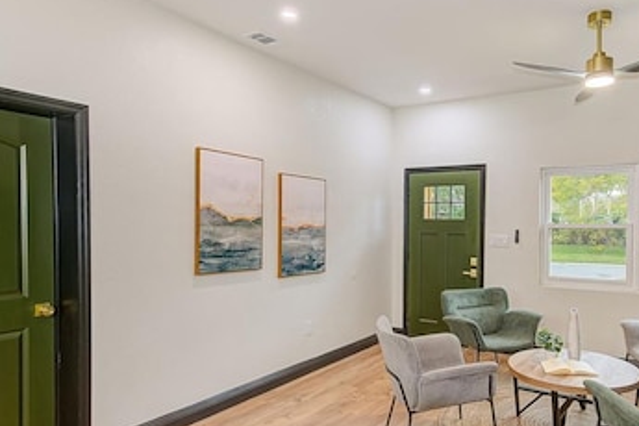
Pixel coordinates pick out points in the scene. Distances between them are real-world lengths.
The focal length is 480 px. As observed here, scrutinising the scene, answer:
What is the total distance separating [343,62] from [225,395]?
3.03 meters

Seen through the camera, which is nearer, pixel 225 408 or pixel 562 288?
pixel 225 408

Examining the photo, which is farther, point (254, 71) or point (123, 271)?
point (254, 71)

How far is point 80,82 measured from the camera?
10.5 feet

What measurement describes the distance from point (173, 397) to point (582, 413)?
3.12 metres

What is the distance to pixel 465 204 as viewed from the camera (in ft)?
17.8

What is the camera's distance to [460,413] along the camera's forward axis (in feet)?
11.4

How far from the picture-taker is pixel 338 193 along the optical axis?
5189 mm

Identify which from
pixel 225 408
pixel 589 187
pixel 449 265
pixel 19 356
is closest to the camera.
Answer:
pixel 19 356

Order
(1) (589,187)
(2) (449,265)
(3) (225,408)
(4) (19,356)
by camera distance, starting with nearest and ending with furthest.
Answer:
1. (4) (19,356)
2. (3) (225,408)
3. (1) (589,187)
4. (2) (449,265)

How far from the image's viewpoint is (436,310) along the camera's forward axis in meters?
5.64

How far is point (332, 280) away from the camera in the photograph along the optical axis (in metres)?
5.11

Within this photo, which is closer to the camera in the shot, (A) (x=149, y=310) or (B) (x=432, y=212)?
(A) (x=149, y=310)

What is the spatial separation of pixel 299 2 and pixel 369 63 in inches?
50.2

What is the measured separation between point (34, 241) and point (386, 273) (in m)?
3.78

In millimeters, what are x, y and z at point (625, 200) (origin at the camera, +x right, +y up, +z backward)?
(3097, 125, -4402)

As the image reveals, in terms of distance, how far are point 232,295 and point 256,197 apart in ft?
2.77

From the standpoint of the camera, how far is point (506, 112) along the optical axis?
5146 mm

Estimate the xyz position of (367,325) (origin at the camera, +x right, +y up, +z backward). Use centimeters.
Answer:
(61, -134, -563)

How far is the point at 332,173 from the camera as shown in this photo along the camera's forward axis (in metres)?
5.11

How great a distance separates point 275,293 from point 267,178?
1.03m

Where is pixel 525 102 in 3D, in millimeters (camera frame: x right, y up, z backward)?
(2279, 1210, -5014)

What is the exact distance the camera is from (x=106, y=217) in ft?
10.8
